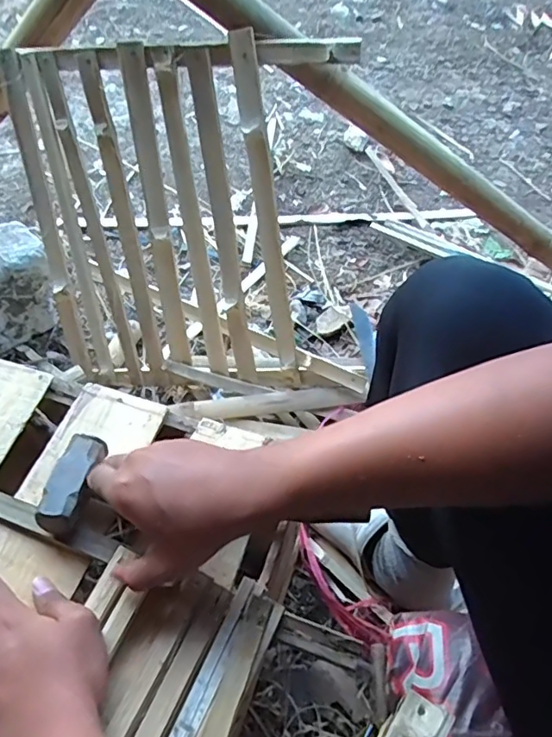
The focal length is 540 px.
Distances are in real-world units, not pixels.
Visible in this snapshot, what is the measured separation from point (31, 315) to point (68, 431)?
0.477 m

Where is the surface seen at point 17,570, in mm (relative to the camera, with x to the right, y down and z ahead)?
(-215, 168, 454)

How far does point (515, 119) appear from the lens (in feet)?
4.553

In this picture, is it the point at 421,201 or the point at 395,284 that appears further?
the point at 421,201

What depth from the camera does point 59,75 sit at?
69.0cm

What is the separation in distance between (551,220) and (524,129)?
0.315 m

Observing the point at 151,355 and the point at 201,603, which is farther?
the point at 151,355

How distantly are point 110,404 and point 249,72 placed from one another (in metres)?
0.412

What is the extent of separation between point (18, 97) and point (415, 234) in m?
0.764

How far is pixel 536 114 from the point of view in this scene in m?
1.425

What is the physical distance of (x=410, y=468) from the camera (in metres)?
0.334

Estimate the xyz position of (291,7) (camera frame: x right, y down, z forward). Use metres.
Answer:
(0.049, -1.121, 1.660)

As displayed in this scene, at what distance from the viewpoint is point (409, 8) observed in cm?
170.1

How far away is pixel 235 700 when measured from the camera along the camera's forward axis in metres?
0.382

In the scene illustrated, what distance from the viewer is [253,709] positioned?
27.20 inches

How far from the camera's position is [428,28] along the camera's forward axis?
165.2cm

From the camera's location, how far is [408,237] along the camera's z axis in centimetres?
112.7

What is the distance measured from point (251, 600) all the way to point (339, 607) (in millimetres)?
374

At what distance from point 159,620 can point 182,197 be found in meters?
0.539

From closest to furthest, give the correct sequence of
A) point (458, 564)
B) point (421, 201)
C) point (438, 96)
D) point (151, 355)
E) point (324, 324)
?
1. point (458, 564)
2. point (151, 355)
3. point (324, 324)
4. point (421, 201)
5. point (438, 96)

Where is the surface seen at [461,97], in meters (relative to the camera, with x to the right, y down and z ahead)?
(0.482, -0.705, 1.405)

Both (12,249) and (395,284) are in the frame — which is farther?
(395,284)

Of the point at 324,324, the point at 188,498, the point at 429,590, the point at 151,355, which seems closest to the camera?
the point at 188,498
